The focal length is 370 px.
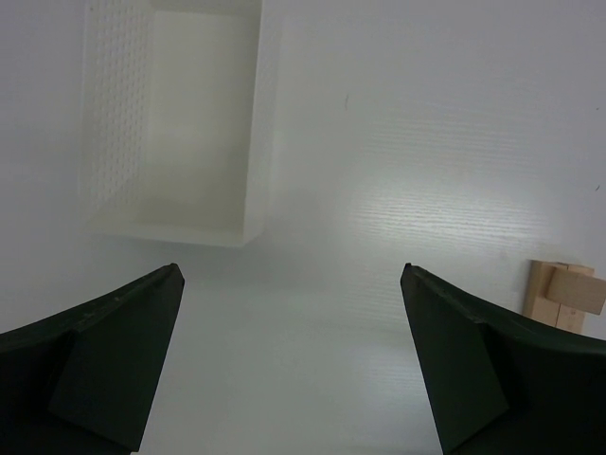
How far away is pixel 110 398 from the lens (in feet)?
0.320

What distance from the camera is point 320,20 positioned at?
0.337 meters

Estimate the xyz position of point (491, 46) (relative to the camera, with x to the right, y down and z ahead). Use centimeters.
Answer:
(17.0, -16.5, 33.6)

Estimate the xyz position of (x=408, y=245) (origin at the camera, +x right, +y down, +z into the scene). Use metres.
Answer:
(0.097, 0.016, 0.352)

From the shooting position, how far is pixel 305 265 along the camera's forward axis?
13.99 inches

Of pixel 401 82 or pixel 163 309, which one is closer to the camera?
pixel 163 309

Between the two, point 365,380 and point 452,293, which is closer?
point 452,293

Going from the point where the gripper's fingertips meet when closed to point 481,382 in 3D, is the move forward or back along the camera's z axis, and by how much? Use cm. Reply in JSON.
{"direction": "back", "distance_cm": 6.5}

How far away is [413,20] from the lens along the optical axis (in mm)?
335

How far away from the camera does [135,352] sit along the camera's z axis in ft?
0.367

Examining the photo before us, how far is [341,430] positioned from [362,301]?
5.22 inches

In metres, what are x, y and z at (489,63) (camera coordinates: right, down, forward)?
(0.167, -0.151, 0.337)

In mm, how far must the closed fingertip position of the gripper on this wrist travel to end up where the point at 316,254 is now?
206

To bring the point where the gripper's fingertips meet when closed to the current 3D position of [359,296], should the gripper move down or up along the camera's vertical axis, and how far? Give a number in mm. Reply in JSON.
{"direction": "down", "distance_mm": 47}

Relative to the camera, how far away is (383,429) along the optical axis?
0.366 m

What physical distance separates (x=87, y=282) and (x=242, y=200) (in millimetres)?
174

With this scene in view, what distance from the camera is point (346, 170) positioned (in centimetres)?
34.7

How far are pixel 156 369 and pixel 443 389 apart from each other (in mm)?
94

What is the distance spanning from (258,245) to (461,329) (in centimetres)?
27.5

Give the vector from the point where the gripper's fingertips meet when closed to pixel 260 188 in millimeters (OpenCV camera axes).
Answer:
(-36, -56, 200)

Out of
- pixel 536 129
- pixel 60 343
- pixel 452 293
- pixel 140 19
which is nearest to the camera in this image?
pixel 60 343

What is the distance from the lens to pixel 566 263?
35.0 cm

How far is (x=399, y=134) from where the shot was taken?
1.128 ft

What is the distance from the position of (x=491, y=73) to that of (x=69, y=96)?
394 millimetres

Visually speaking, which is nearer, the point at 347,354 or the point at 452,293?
the point at 452,293

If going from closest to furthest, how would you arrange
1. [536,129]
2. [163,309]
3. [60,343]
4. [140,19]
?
[60,343] → [163,309] → [140,19] → [536,129]

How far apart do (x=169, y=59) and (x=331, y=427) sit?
38.8 centimetres
